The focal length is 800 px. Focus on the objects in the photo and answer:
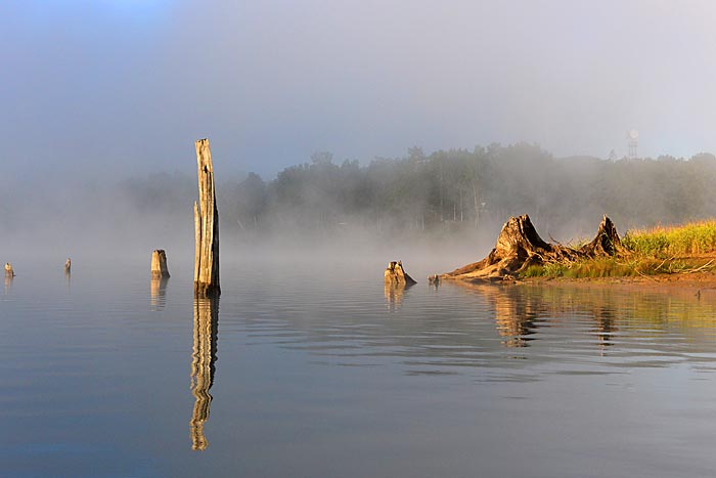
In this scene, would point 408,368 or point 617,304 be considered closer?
point 408,368

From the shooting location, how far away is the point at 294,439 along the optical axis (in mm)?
7996

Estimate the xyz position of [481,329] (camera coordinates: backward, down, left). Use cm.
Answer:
(-1925, 216, -295)

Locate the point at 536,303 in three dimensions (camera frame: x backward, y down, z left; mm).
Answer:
(-27375, 2194, -6078)

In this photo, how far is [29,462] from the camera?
23.7 ft

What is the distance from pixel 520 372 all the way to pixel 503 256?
3134 centimetres

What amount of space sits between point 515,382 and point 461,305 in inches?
603

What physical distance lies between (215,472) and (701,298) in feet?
83.8

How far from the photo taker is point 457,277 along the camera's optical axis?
141 feet

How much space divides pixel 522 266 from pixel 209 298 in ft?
63.2

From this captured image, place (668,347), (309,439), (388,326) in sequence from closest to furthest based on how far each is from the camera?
(309,439)
(668,347)
(388,326)

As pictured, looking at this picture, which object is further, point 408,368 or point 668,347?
point 668,347

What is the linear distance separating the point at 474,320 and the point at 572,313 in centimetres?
361

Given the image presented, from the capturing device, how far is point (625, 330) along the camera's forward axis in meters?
18.7

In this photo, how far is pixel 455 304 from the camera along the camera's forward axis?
2727 centimetres

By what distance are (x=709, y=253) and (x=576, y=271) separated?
618 cm

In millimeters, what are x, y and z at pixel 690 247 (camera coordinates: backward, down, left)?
(-38938, 396, -16127)

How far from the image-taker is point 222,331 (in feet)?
62.2

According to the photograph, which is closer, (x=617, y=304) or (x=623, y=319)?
(x=623, y=319)

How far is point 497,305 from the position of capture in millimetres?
26703

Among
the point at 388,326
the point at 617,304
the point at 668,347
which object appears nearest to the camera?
the point at 668,347

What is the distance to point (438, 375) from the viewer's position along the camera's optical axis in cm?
1221

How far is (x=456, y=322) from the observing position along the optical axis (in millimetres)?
20875
